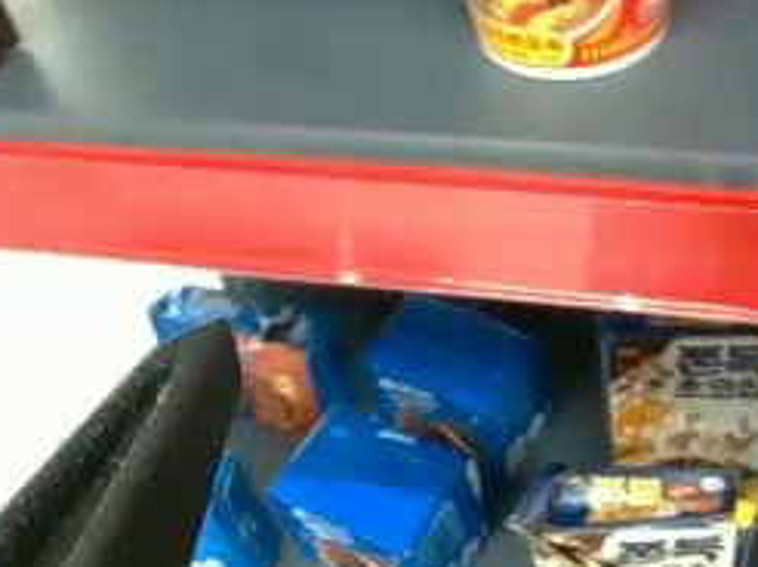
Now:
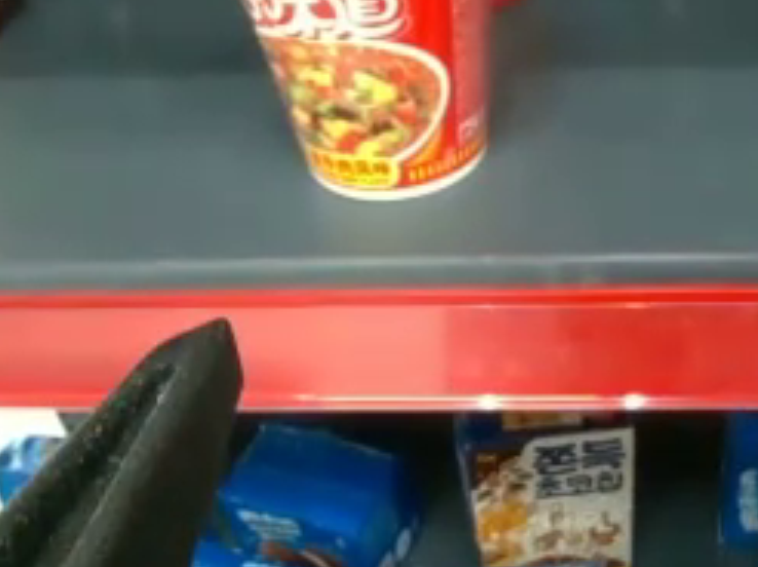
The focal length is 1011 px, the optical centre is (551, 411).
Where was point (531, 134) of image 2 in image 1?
[717, 14]
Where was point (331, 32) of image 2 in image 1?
out of view
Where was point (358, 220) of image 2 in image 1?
[524, 99]
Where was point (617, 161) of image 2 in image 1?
out of view
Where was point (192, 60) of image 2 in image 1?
out of view
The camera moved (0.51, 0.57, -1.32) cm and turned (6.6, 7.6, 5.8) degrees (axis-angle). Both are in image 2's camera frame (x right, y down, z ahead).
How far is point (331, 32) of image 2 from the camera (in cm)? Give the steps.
Match in image 1: out of view, so can't triangulate
Depth by eye ≈ 29.9 cm
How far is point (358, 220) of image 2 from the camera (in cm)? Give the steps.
Match in image 1: (524, 99)
Lens distortion: small
Without the rotation = (524, 99) rotated by (-6.6, -7.6, -5.8) degrees = (366, 230)
Shift in y = 230 − 220 = 10 px
Pixels from centre = 230 − 411 = -181 px
Depth = (focal length × move down − pixels from centre × move ahead) / shift = (1011 × 0.57 − (-181) × (-1.32)) / 10 = (576.27 − 238.92) / 10 = 337.35 / 10 = 33.7 cm
